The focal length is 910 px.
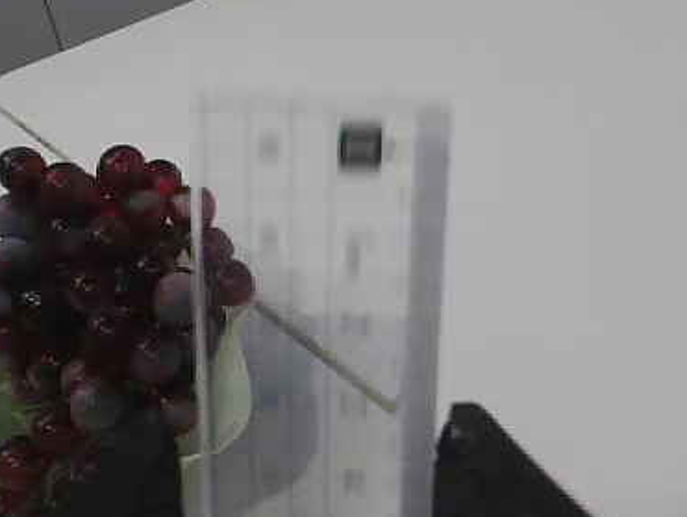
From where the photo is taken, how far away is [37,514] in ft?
1.02

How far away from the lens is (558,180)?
494mm

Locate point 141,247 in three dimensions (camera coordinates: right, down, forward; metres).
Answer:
(-0.078, -0.004, 0.346)

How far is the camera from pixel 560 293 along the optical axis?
418 millimetres

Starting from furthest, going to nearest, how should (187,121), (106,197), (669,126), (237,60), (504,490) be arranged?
(237,60)
(187,121)
(669,126)
(106,197)
(504,490)

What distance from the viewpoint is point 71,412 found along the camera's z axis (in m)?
0.30

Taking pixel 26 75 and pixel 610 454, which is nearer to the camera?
pixel 610 454

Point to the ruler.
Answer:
(326, 390)

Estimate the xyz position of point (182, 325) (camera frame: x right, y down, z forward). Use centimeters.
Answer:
(-5.7, 2.4, 32.0)

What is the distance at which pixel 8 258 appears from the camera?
337mm

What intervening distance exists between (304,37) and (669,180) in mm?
326

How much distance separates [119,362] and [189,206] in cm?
6.6

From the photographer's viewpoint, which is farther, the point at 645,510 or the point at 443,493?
the point at 645,510

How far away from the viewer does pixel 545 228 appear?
1.511 ft

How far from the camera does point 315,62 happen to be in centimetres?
66.1

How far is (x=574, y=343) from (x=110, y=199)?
0.20m

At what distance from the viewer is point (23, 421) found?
1.211 ft

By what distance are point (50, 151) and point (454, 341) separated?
1.100 feet
